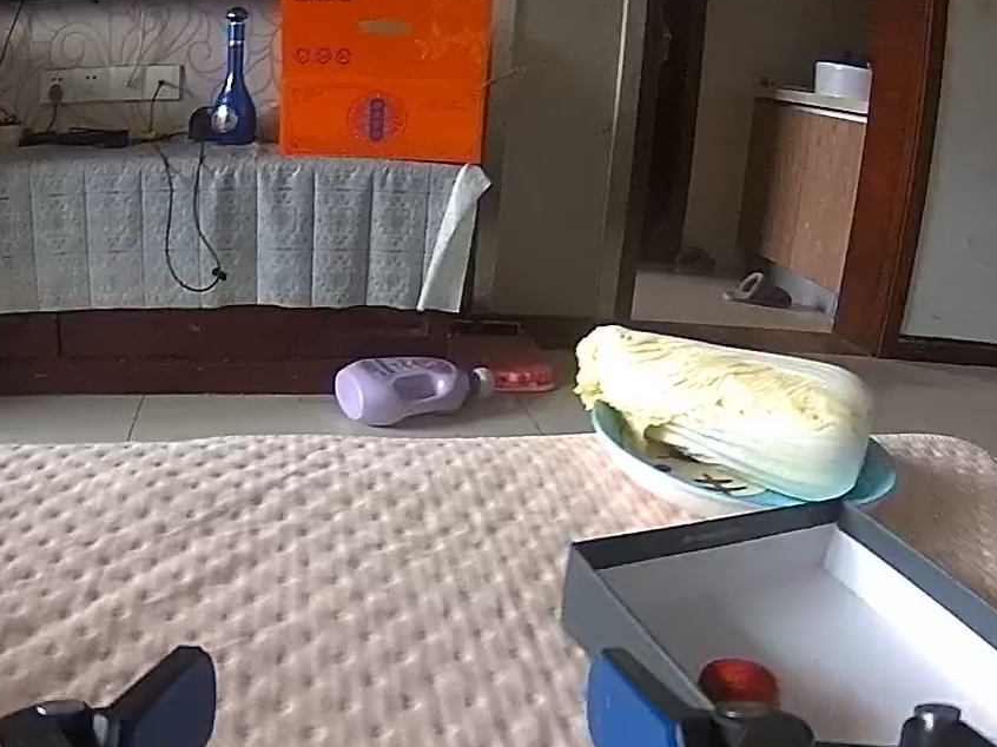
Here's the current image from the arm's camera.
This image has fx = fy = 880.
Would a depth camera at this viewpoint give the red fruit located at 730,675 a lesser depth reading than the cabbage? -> yes
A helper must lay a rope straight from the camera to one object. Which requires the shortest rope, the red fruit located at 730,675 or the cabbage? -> the red fruit
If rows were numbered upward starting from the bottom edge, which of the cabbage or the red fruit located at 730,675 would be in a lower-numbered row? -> the red fruit
